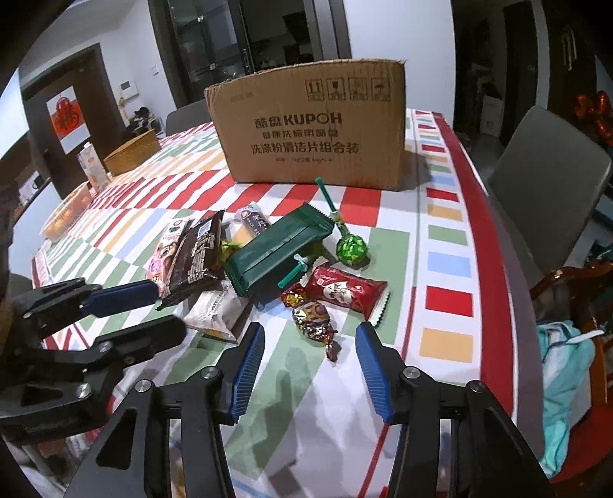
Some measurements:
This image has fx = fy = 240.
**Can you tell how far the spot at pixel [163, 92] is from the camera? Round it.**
~56 inches

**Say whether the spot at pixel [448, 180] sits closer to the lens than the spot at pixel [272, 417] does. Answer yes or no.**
no

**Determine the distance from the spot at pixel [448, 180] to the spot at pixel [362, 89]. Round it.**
~7 inches

